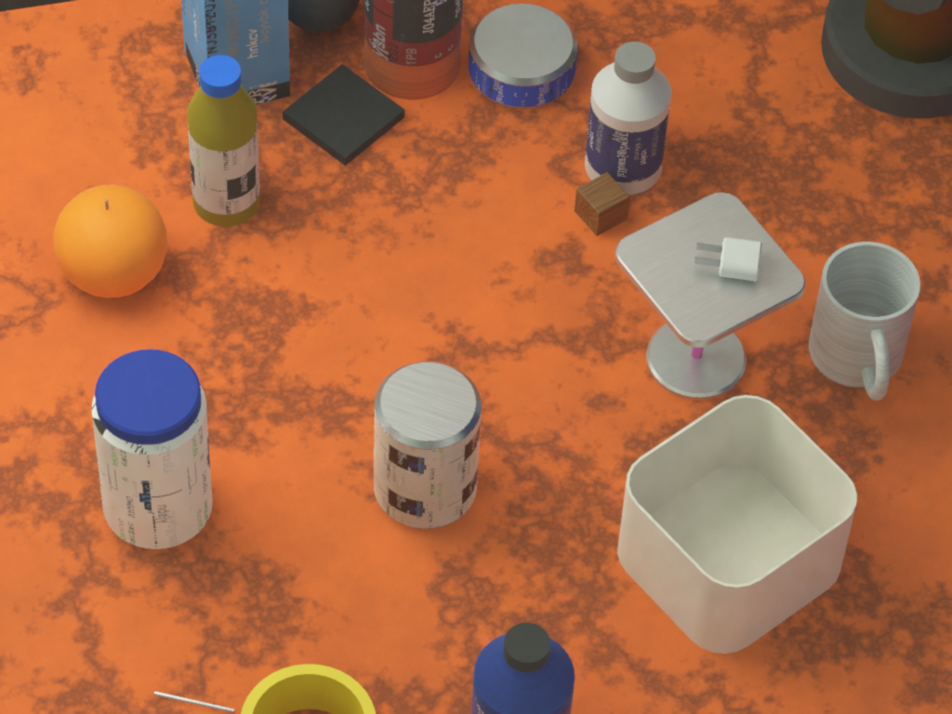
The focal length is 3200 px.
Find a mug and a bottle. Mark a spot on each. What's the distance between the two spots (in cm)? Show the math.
Mug: at (864, 315), depth ≈ 239.8 cm
Bottle: at (628, 119), depth ≈ 239.1 cm
Difference in the image plane ≈ 22.9 cm
Depth difference = 239.8 − 239.1 = 0.7 cm
Distance = √(difference in the image plane² + depth difference²) = √(22.9² + 0.7²) = 22.9 cm
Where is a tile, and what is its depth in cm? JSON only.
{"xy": [343, 114], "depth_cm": 248.7}
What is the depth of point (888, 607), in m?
2.256
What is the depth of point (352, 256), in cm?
242.0
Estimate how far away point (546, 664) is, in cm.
208.1
